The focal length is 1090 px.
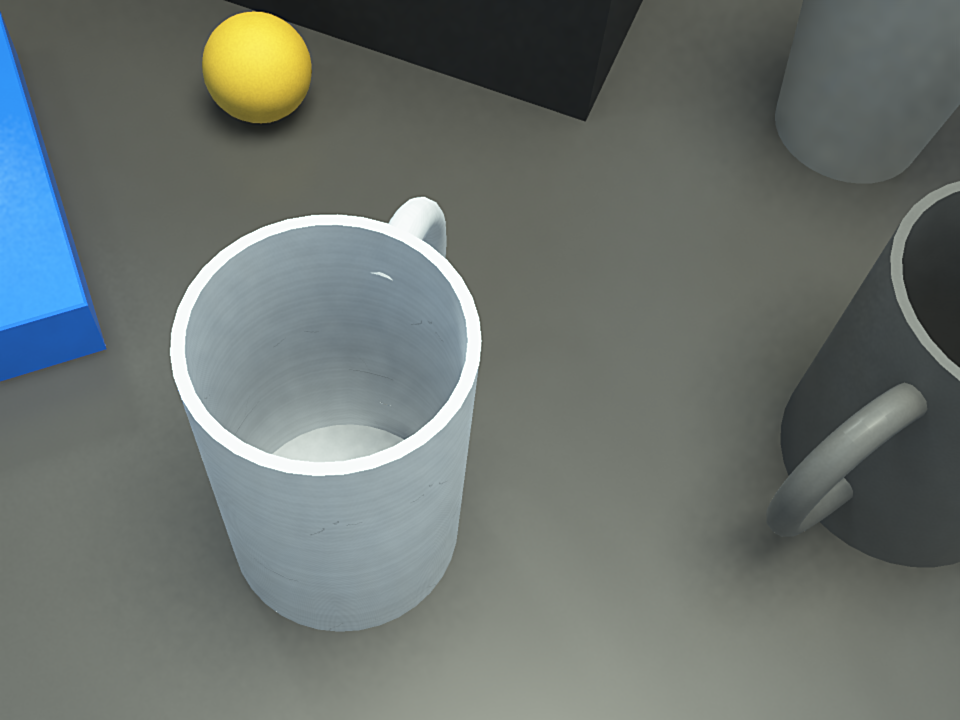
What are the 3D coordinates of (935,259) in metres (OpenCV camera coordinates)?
(0.136, -0.030, 0.327)

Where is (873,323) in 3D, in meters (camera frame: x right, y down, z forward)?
(0.104, -0.010, 0.289)

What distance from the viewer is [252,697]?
30.6 cm

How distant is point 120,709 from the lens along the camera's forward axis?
0.302 metres

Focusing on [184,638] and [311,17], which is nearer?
[184,638]

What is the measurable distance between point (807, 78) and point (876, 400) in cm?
16.5

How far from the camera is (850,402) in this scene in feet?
1.005

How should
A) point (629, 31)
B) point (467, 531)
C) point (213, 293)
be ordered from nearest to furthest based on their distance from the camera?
point (213, 293) < point (467, 531) < point (629, 31)

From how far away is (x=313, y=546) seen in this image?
0.261 meters

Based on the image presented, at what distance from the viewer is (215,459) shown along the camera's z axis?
0.242 meters

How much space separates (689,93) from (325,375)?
0.209 metres

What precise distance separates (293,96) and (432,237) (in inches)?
4.95

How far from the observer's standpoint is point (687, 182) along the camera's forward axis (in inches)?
16.36

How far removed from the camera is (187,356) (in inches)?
9.59

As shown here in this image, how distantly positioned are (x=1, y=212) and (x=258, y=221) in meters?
0.085

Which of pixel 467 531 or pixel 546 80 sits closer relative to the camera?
pixel 467 531

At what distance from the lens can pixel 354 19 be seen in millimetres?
431
